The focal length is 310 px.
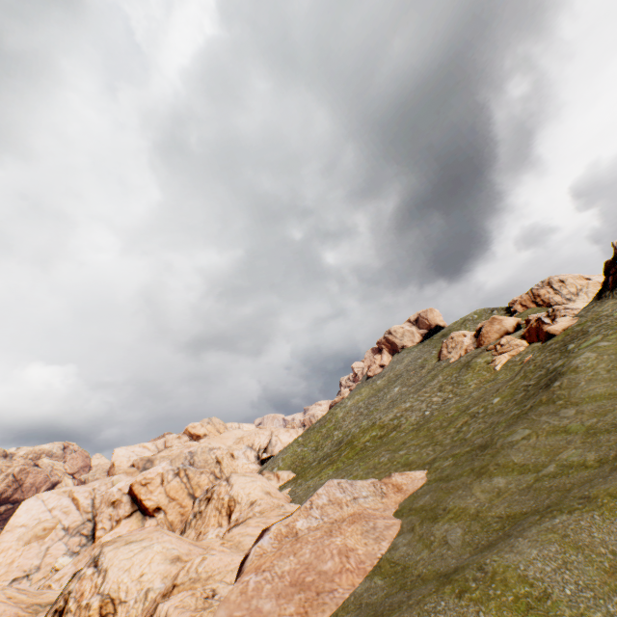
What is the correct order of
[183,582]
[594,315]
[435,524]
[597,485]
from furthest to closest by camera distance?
1. [594,315]
2. [183,582]
3. [435,524]
4. [597,485]

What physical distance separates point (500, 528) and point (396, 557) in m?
3.62

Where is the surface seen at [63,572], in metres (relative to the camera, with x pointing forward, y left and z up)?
(53.94, 42.90, -46.10)

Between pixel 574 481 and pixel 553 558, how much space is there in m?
4.63

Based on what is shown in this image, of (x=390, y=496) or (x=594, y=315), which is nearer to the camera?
(x=390, y=496)

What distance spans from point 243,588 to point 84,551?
7344cm

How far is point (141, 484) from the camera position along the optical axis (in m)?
66.5

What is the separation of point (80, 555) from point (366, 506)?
71629 millimetres

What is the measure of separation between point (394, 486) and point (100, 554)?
68.1 feet

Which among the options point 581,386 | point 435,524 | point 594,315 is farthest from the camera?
point 594,315

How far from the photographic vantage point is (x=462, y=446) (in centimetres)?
2070

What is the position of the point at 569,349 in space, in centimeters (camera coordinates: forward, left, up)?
(2516, -2126, -334)

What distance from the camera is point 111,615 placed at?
57.2ft

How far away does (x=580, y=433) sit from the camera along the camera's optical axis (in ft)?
39.8

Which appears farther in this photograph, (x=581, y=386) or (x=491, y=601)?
(x=581, y=386)

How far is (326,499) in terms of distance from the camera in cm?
1630

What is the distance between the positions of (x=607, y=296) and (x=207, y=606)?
41488 mm

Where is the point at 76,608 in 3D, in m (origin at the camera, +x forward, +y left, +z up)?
(18.22, 13.69, -17.73)

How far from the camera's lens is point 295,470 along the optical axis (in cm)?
6419

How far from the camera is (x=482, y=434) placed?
20.4m

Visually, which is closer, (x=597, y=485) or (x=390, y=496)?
(x=597, y=485)

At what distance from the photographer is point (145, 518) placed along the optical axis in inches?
2557

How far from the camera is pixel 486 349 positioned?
56906 millimetres
